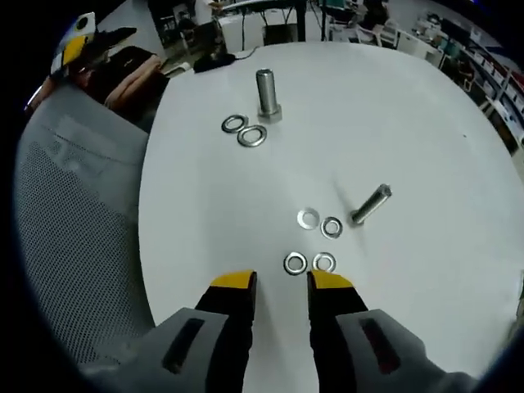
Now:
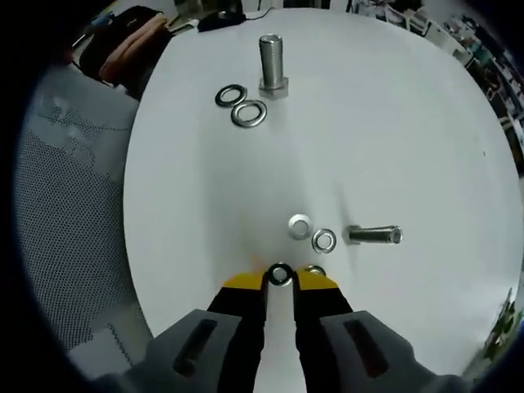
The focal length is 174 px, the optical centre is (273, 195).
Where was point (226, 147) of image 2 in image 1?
[235, 164]
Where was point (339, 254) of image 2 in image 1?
[346, 237]
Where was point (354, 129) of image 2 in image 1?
[339, 137]
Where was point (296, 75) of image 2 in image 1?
[286, 102]
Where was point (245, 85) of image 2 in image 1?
[245, 114]
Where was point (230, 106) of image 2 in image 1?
[235, 132]
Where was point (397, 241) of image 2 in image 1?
[389, 194]
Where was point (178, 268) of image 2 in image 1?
[197, 273]
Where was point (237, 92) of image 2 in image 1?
[240, 121]
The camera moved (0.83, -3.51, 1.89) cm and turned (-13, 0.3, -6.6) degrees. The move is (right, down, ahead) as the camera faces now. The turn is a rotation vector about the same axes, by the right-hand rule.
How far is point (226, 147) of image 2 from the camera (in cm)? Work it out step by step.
Match in image 1: (235, 164)
Lens distortion: small
With the camera's turn undone = (235, 164) rotated by (13, -0.3, 6.6) degrees = (238, 116)
Shift in y = 116 - 147 = -31 px
Pixels from centre = 116 - 195 = -79 px
Depth = (focal length * move down - pixels from centre * move ahead) / shift = (174 * (-3.51) - (-79) * 1.89) / (-31) = (-610.74 - (-149.31)) / (-31) = -461.43 / (-31) = 14.9 cm
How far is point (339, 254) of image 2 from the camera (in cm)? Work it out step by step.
Match in image 1: (346, 237)
Lens distortion: too large to triangulate
Depth by eye ≈ 12.6 cm
